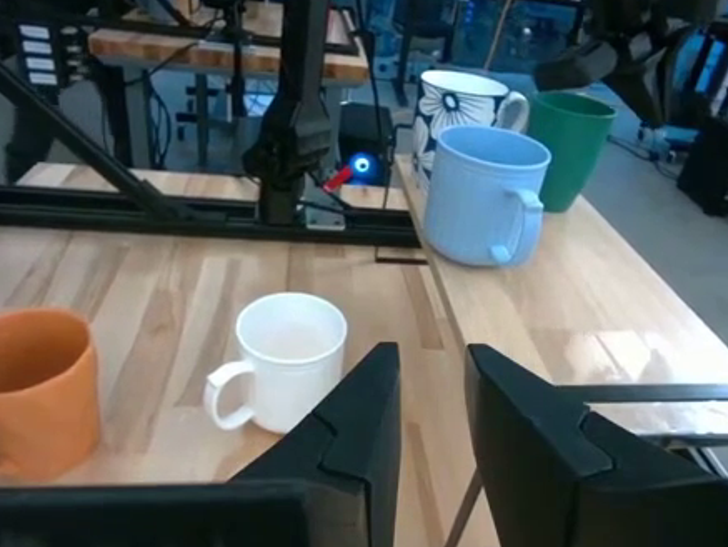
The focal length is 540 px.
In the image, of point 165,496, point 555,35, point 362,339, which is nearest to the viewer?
point 165,496

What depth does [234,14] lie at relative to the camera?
5.094 feet

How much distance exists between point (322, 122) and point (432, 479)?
0.415 m

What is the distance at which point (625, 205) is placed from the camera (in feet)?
10.273

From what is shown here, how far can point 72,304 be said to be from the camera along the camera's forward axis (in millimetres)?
563

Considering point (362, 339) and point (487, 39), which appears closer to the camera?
point (362, 339)

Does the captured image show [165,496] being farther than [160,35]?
No

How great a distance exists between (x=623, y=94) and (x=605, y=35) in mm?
56

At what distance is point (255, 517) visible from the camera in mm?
35

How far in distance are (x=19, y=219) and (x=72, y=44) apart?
1.189m

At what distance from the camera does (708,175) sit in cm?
320.7

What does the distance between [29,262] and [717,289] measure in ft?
8.837

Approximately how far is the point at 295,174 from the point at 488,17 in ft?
13.996

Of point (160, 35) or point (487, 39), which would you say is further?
point (487, 39)

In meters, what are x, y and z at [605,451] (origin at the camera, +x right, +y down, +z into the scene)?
(0.029, 0.021, 0.064)

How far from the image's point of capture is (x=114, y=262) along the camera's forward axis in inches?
24.78

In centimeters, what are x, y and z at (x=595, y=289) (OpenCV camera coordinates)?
(18.3, 1.2, 41.7)

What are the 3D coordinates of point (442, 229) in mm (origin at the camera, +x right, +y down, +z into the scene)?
(60, -34, 411)

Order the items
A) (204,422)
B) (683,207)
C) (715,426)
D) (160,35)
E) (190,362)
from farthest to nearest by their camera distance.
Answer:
(683,207), (160,35), (190,362), (204,422), (715,426)

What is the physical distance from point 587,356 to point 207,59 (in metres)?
1.511

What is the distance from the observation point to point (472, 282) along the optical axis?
1.329ft

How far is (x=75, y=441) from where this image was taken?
15.50 inches

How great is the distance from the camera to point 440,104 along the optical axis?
0.469 m
